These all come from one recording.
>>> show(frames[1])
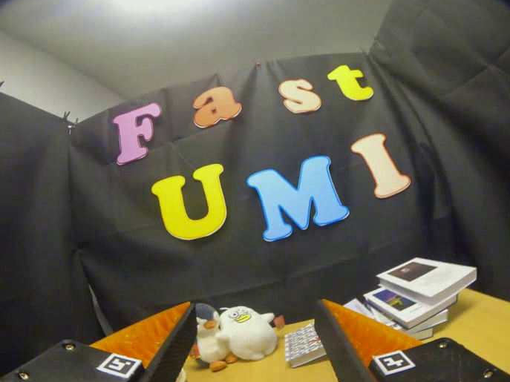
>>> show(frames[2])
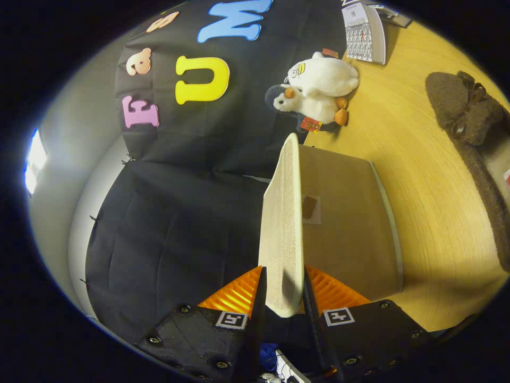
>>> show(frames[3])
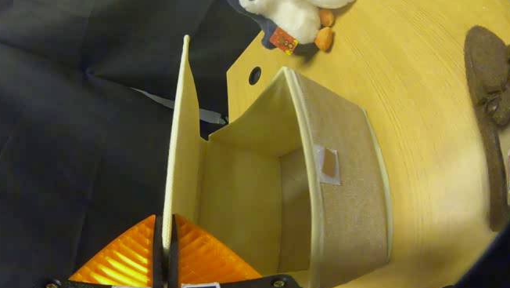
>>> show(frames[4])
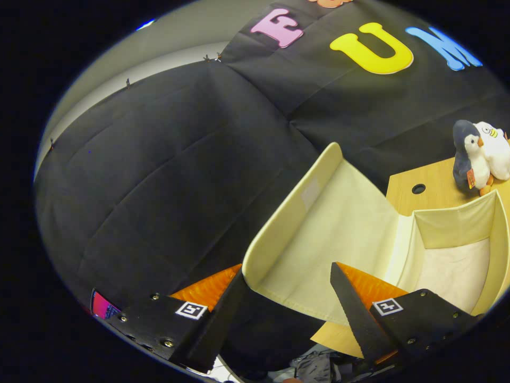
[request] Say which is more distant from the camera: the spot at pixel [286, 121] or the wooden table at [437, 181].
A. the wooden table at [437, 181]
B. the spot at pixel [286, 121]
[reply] B.
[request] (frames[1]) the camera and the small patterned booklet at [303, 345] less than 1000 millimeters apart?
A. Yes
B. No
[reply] A.
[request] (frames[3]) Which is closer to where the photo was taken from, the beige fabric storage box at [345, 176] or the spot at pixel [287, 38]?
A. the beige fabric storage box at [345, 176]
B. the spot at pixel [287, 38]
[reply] A.
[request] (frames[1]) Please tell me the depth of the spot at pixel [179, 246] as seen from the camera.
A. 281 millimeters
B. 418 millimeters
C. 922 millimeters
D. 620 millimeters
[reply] C.
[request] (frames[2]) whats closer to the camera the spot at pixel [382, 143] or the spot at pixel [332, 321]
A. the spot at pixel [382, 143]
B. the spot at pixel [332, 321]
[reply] B.
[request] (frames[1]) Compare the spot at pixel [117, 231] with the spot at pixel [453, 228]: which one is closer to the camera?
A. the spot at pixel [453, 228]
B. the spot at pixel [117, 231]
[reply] A.
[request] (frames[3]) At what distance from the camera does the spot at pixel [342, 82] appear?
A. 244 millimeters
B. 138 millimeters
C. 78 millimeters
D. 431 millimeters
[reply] D.
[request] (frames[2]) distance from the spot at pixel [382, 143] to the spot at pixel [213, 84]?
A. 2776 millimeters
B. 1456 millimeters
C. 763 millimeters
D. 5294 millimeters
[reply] C.
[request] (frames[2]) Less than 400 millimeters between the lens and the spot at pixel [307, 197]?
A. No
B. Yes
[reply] B.
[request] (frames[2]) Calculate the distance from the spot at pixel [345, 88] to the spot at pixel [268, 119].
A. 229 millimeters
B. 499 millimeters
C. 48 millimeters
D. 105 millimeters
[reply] B.
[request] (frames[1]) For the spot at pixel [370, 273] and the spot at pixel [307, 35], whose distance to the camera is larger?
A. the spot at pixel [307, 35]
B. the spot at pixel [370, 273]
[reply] A.
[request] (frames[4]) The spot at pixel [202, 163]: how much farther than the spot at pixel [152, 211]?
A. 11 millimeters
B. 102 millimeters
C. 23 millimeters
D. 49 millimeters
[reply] B.
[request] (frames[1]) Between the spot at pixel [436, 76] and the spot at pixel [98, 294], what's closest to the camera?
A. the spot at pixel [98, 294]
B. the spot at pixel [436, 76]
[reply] B.
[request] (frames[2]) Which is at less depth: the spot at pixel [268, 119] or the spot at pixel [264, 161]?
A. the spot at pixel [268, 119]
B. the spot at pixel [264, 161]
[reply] A.
